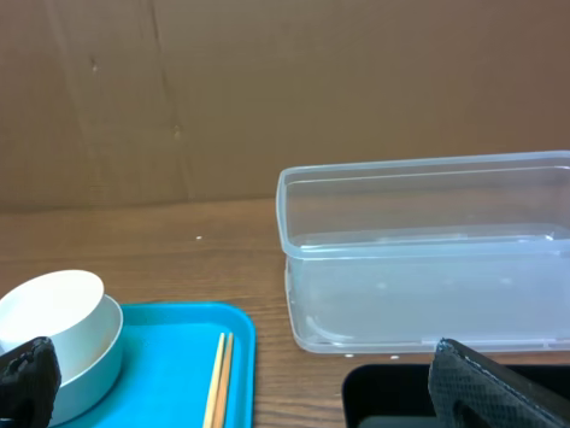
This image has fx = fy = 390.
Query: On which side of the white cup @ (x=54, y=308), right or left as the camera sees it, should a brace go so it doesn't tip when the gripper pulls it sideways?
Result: right
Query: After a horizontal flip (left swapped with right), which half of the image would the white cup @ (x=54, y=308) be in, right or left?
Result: right
